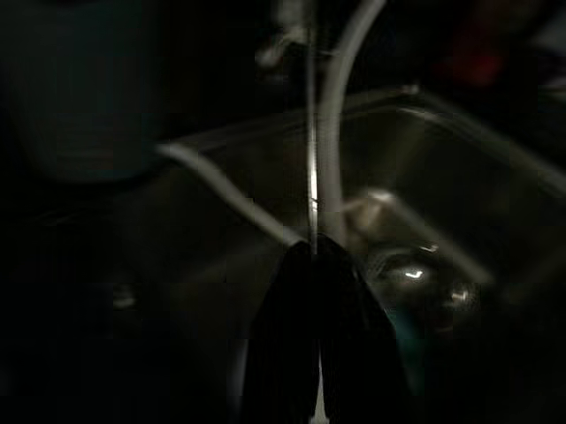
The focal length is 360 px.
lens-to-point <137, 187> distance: 31.8 centimetres
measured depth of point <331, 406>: 6.3 centimetres
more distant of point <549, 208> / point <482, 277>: point <482, 277>
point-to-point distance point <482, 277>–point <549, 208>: 13.7 centimetres
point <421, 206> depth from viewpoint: 58.0 centimetres
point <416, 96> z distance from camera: 53.7 centimetres
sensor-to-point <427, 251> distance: 55.2 centimetres
